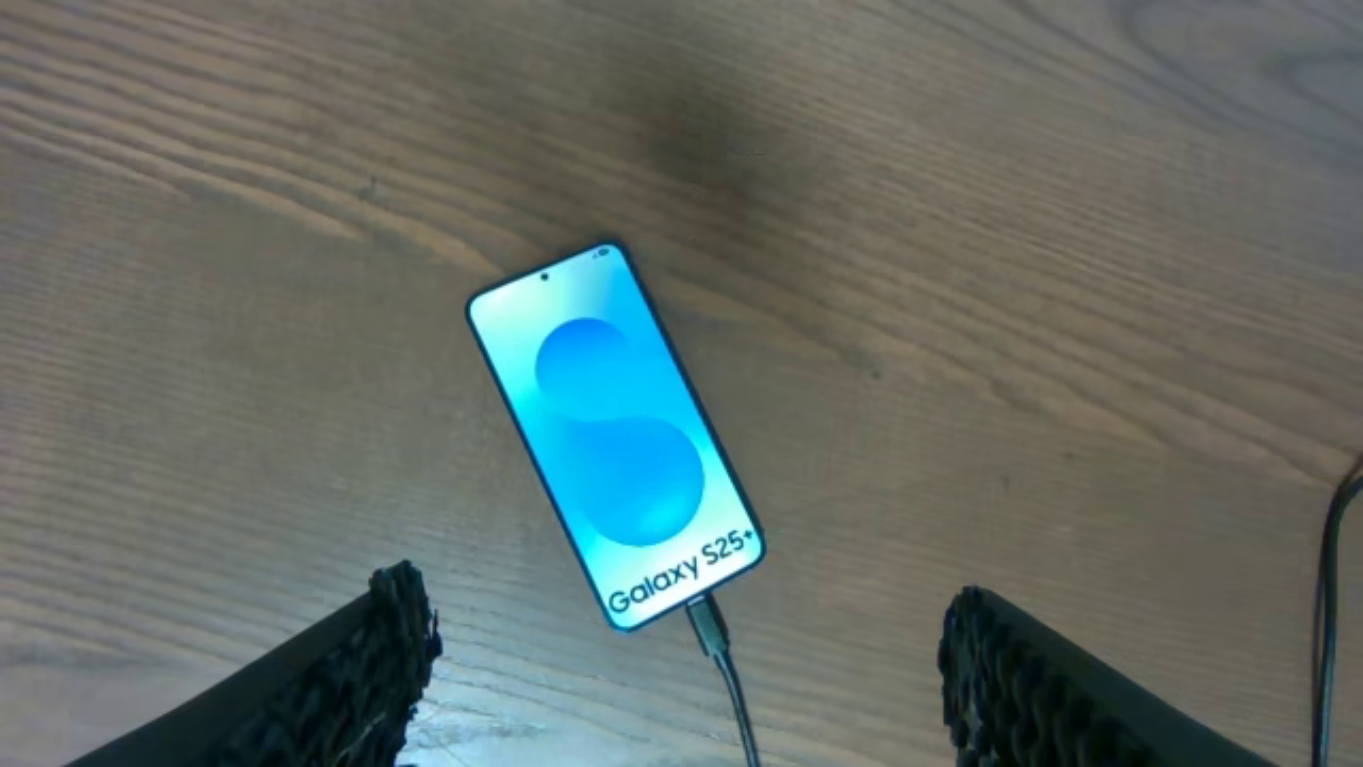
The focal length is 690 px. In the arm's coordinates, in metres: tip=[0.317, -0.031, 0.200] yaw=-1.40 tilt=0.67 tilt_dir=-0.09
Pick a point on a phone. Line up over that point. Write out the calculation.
Phone: at (603, 403)
Where the gripper would land: (588, 551)
Error right in the image ~ 0.005 m
Error up in the image ~ 0.063 m
Image right, in the arm's axes = (cos(yaw), sin(yaw)) = (cos(-1.40), sin(-1.40)) = (0.170, -0.985)
Image up, in the arm's axes = (-sin(yaw), cos(yaw)) = (0.985, 0.170)
Move = error right * image right + error up * image up = 0.005 * (0.170, -0.985) + 0.063 * (0.985, 0.170) = (0.063, 0.006) m
Goal = tip + move = (0.317, -0.031) + (0.063, 0.006) = (0.380, -0.025) m
Distance to move = sqrt(0.063**2 + 0.006**2) = 0.063 m
Lined up before the move (within 0.02 m)? 0.063 >= 0.02, so no
